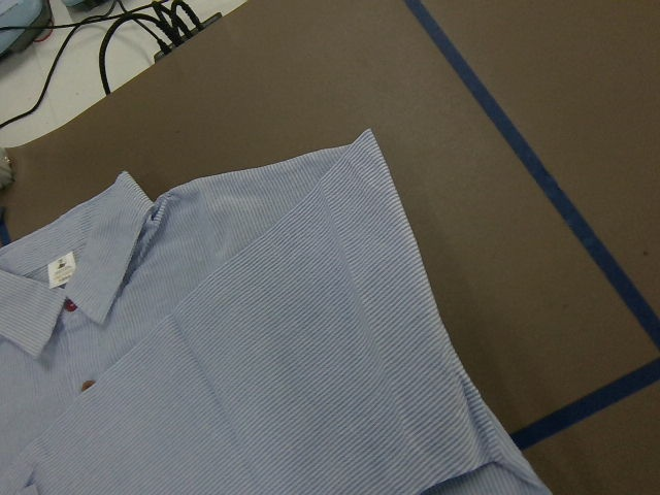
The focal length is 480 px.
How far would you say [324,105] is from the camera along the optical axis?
368 millimetres

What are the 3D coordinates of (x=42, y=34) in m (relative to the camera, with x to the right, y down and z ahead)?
(-0.392, -0.288, 0.645)

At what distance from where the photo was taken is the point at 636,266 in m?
0.279

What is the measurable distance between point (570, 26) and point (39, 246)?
449 mm

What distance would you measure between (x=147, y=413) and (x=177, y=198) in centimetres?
16.1

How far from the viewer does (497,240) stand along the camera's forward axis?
11.99 inches

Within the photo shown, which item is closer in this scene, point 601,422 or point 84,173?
point 601,422

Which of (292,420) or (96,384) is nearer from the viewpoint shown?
(292,420)

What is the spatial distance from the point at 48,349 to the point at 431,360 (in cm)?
29.8

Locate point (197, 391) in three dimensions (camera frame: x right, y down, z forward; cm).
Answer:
(-9.2, 10.1, 33.0)

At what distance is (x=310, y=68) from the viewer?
0.380 m

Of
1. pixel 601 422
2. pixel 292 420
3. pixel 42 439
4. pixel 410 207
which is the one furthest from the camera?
pixel 42 439

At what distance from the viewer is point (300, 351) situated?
318 millimetres

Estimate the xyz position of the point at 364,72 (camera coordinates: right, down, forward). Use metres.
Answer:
(0.025, -0.133, 0.365)

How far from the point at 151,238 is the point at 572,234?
0.301 metres

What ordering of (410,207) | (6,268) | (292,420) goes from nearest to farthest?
(292,420), (410,207), (6,268)

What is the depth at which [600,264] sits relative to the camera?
0.934 feet

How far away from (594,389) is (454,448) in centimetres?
8.6

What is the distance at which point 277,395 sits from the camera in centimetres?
31.1

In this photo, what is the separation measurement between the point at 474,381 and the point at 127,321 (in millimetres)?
254

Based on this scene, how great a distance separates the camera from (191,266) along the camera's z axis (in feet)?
1.187

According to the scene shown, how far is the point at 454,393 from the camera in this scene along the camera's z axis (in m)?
0.275

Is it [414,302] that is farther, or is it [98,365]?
[98,365]
